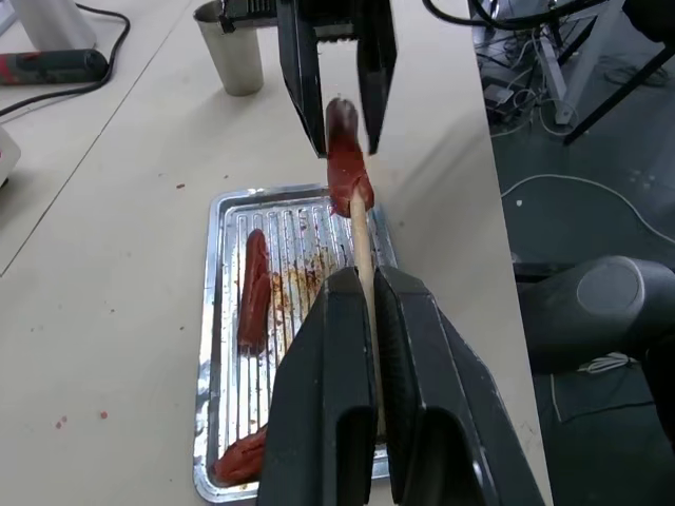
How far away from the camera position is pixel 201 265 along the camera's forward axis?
1.062 ft

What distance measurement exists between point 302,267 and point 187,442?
0.137m

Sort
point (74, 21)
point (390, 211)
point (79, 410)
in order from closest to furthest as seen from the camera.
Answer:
point (79, 410) → point (390, 211) → point (74, 21)

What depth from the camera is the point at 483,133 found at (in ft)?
1.278

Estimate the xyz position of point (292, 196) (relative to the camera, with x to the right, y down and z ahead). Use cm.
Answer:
(-3.5, -5.0, 34.9)

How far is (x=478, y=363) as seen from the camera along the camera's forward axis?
0.065 metres

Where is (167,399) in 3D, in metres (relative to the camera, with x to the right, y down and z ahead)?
(-0.106, 0.091, 0.261)

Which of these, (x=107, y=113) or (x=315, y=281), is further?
(x=107, y=113)

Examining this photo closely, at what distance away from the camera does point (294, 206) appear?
0.347m

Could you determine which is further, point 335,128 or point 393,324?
point 335,128

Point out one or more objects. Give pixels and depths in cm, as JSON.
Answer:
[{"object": "cup", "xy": [232, 47], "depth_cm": 41.3}, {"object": "wooden skewer", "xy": [363, 245], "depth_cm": 10.9}]

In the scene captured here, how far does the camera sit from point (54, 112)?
1.584 ft

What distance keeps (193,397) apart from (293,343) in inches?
8.64

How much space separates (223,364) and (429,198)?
208mm

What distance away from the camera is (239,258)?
31.7 cm

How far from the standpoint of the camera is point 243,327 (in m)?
0.269

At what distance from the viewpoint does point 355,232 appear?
0.117 meters
